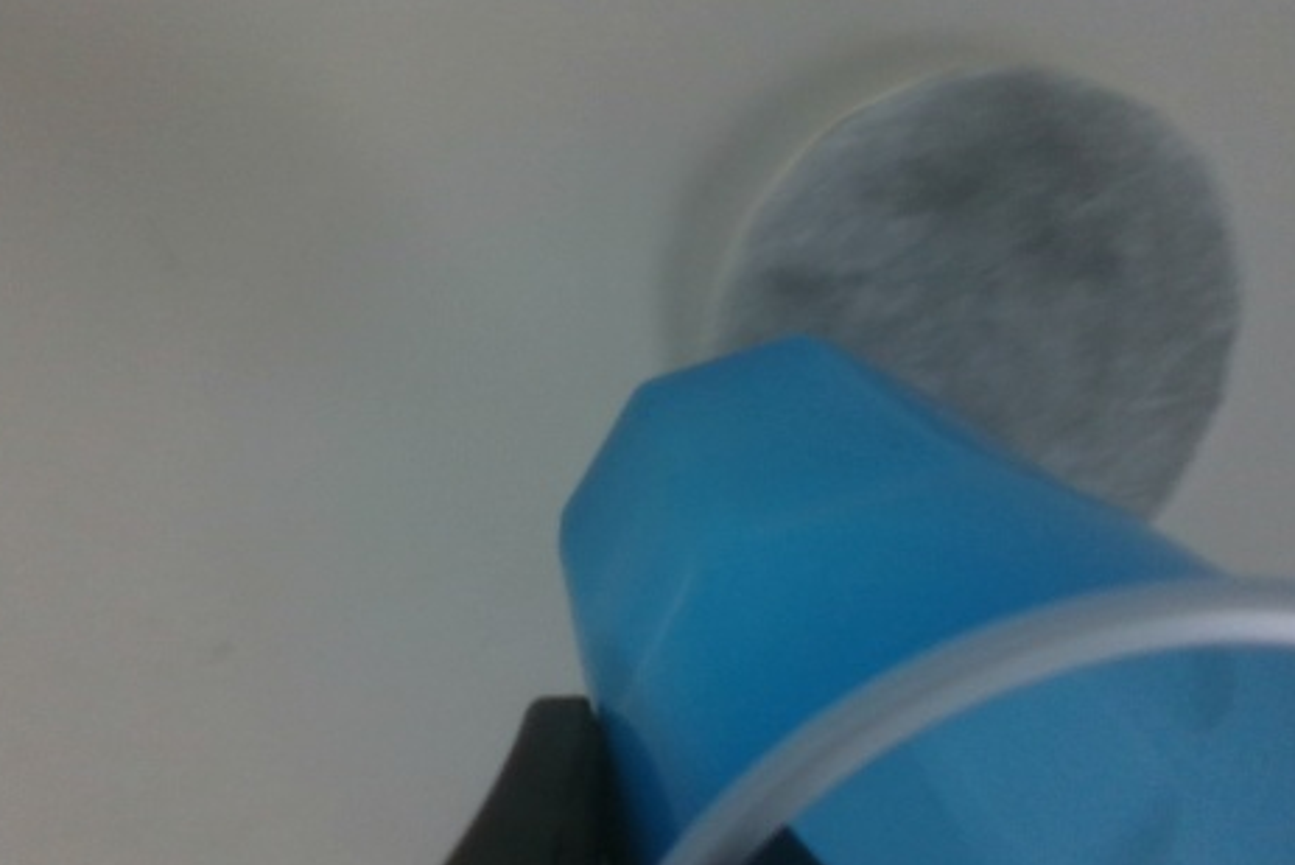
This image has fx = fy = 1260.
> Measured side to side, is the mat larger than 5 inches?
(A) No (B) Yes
(A) No
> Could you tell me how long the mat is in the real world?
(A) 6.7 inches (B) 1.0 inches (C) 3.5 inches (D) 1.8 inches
(C) 3.5 inches
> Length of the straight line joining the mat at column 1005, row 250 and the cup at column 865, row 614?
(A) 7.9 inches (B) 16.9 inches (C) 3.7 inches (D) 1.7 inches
(C) 3.7 inches
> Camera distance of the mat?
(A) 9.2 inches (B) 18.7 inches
(A) 9.2 inches
